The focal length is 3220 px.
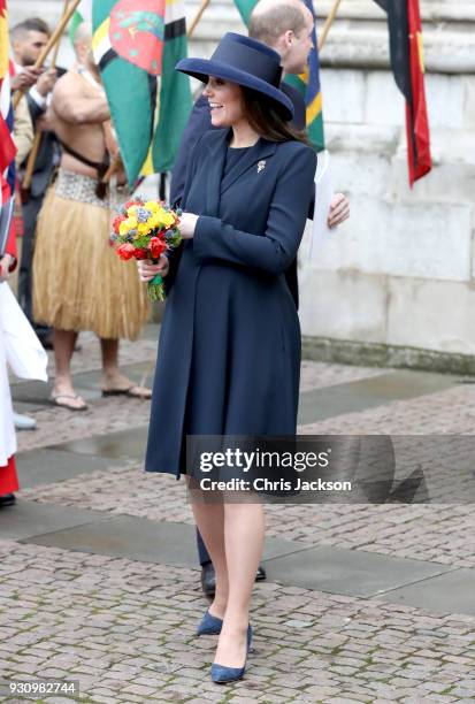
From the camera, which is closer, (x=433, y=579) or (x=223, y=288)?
(x=223, y=288)

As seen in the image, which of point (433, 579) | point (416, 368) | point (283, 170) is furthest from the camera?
point (416, 368)

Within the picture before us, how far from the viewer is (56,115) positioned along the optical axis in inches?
720

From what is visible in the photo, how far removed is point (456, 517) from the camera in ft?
45.3

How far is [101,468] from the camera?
15586 millimetres

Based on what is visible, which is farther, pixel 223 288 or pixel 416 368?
pixel 416 368

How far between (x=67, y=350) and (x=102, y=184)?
104cm

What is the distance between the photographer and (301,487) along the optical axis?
1077cm

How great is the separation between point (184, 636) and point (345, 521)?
122 inches

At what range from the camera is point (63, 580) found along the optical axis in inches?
464

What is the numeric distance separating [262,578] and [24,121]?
8483 mm

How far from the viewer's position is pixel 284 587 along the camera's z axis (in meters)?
11.7

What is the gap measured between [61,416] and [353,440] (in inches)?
145

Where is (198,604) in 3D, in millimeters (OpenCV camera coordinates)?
(-137, 883, 11258)

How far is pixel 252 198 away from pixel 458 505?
468cm

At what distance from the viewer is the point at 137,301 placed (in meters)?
18.7

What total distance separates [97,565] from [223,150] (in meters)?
2.59

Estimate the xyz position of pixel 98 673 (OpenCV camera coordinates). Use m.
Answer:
(-0.42, 0.98, 9.79)

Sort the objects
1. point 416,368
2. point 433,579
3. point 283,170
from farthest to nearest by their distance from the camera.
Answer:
point 416,368, point 433,579, point 283,170

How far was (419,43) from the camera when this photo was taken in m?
18.2

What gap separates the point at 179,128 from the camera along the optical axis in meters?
17.4

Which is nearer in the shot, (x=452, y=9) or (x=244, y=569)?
(x=244, y=569)

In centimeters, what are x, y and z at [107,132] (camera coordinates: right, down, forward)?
(-75, -126, 1848)
